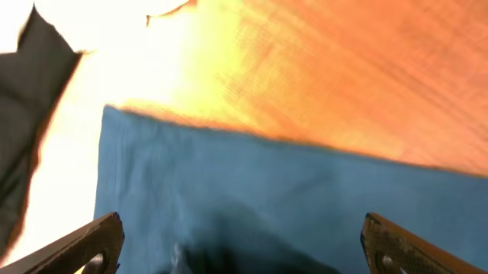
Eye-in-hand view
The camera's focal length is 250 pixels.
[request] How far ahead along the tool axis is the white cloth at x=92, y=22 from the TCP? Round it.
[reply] 14 centimeters
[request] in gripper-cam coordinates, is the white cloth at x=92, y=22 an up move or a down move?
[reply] Up
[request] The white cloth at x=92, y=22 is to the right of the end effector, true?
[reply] No
